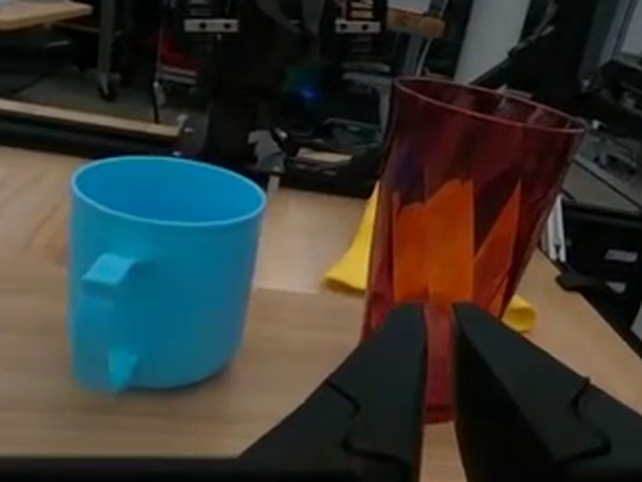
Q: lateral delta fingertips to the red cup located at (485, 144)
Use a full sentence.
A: To be in line with the red cup located at (485, 144), the fingertips should slide 1.1 in right.
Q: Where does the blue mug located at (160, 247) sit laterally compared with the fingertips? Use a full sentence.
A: The TCP must translate sideways to align with the blue mug located at (160, 247), by 4.0 in left.
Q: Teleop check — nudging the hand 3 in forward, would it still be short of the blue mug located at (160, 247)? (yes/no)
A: yes
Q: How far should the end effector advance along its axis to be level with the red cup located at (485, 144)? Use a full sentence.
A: Along where the gripper points, the separation between its tips and the red cup located at (485, 144) is 6.1 in.
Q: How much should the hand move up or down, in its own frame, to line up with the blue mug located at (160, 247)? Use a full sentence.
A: In the gripper frame, the vertical correction needed to align with the blue mug located at (160, 247) is 1.6 in down.
